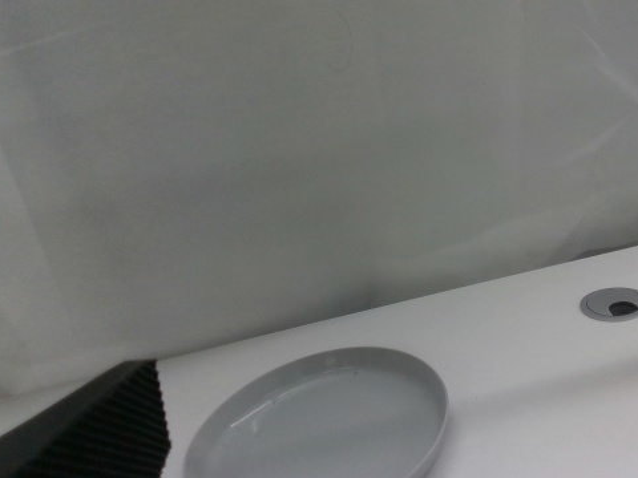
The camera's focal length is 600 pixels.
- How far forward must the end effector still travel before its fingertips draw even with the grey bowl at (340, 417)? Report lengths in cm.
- 27.7 cm.
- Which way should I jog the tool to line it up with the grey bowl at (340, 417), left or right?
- Left.
